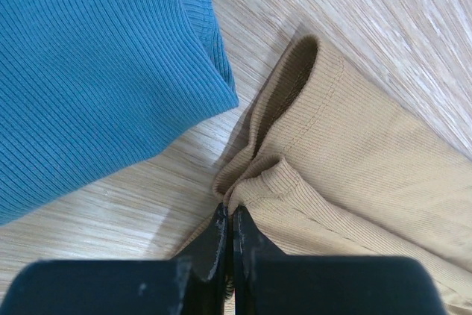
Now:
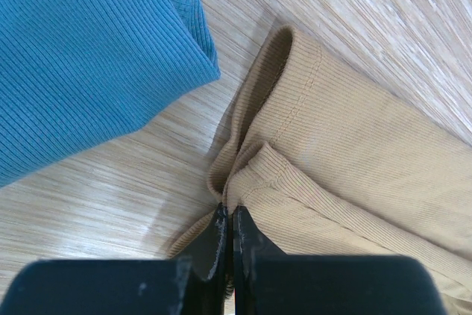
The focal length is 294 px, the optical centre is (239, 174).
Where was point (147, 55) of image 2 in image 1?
[171, 87]
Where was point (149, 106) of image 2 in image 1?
[168, 133]
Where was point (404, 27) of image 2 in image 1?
[410, 51]
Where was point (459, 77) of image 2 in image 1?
[458, 97]
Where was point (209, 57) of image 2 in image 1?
[230, 85]
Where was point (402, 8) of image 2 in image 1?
[408, 34]
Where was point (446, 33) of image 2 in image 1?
[448, 57]
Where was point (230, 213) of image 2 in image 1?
on the gripper
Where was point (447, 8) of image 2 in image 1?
[449, 33]
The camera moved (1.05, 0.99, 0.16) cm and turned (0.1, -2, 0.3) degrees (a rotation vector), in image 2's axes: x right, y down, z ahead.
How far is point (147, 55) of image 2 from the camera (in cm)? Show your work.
In image 1: (171, 87)
Lens distortion: small
With the camera's turn undone = (171, 87) rotated by (-0.1, 2, -0.3) degrees = (181, 89)
Shift in x = 181 - 147 = 34 px
Pixels from centre = 181 - 239 = -58 px
Depth = (focal length * move right - pixels from centre * move ahead) / shift = (294 * 1.05 - (-58) * 0.16) / 34 = (308.7 - (-9.28)) / 34 = 317.98 / 34 = 9.4 cm
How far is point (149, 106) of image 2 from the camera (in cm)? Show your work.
In image 1: (168, 133)
Lens distortion: small
With the camera's turn undone = (168, 133) rotated by (-0.1, 2, -0.3) degrees = (179, 134)
Shift in x = 179 - 149 = 30 px
Pixels from centre = 179 - 239 = -60 px
Depth = (focal length * move right - pixels from centre * move ahead) / shift = (294 * 1.05 - (-60) * 0.16) / 30 = (308.7 - (-9.6)) / 30 = 318.3 / 30 = 10.6 cm
